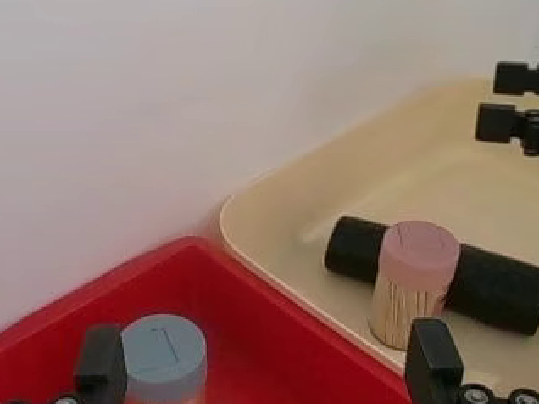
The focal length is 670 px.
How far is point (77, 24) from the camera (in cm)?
33.3
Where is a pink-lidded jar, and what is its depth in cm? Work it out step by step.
Position in the image: (411, 279)
Edge pixels: (376, 277), (446, 294)
Span in the image = sqrt((446 - 376)^2 + (294 - 277)^2) = 72 px
Real span ≈ 5.1 cm
Distance = focal length * real span / span in the image = 670 * 5.1 / 72 = 47.5 cm
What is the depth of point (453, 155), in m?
0.678
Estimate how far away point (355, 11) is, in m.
0.495
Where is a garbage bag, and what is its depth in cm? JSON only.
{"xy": [499, 289], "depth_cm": 48.9}
